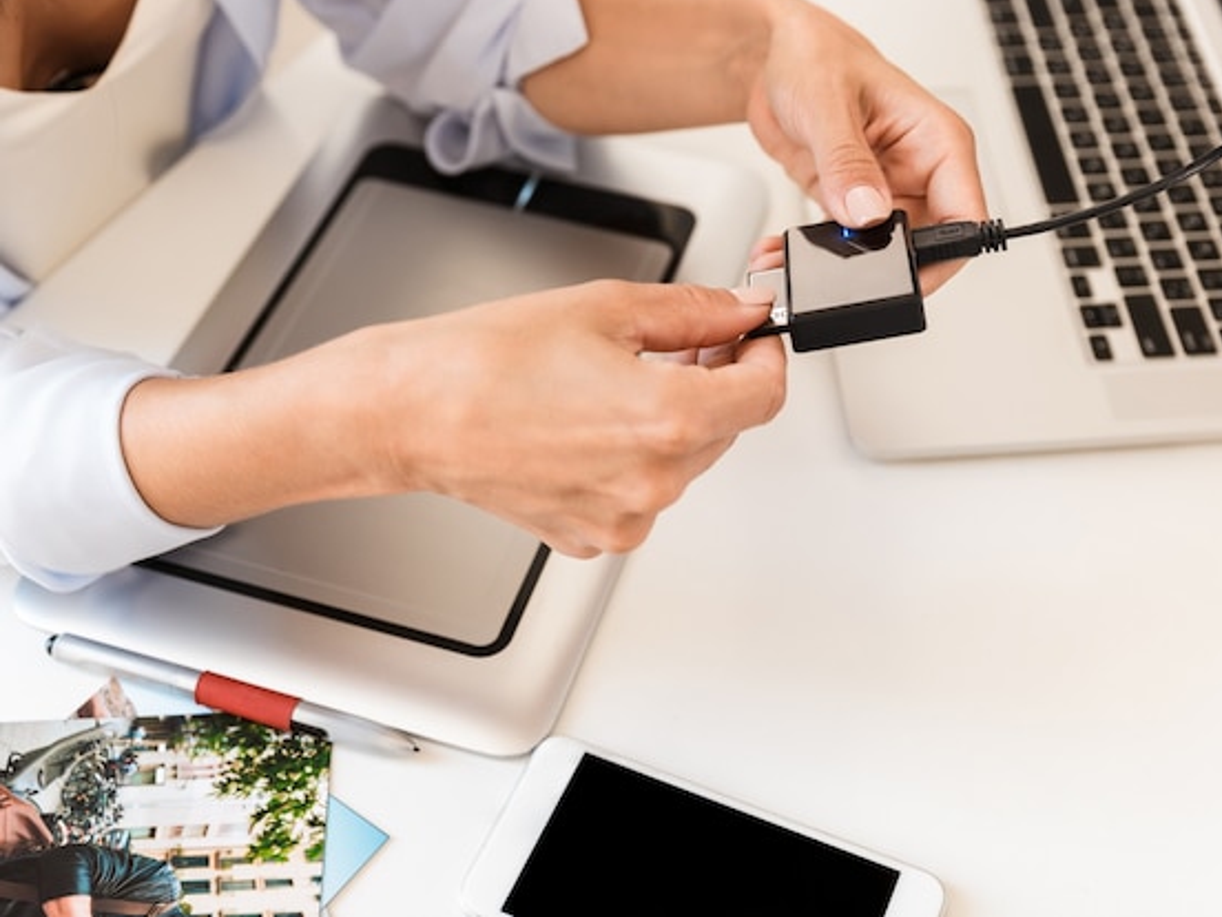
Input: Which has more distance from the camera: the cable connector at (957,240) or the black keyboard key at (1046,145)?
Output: black keyboard key
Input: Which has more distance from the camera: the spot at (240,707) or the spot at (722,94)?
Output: spot at (722,94)
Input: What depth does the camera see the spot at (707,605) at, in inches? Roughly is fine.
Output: 37
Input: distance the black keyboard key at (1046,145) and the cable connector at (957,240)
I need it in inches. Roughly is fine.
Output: 11
